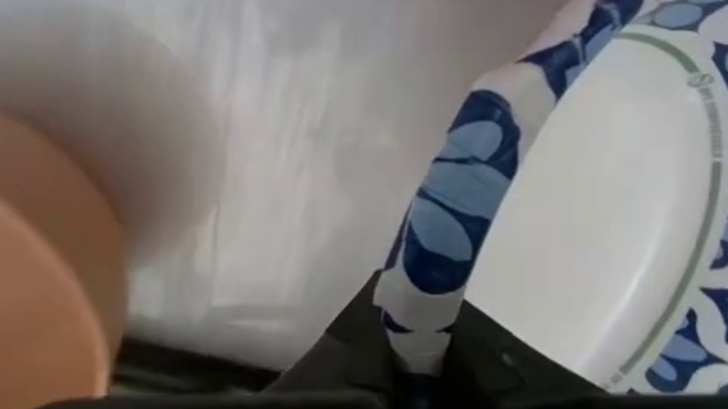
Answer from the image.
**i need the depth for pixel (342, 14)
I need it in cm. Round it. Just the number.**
18

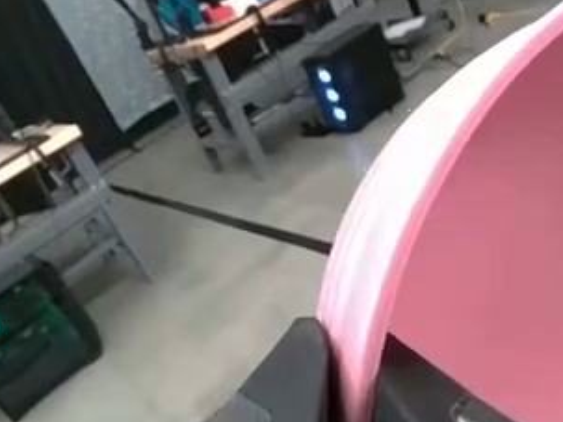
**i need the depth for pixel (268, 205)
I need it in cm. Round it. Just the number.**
362

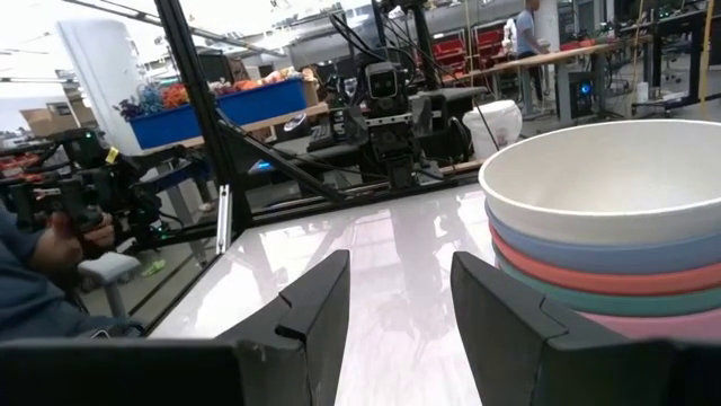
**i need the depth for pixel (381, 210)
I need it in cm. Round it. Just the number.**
61

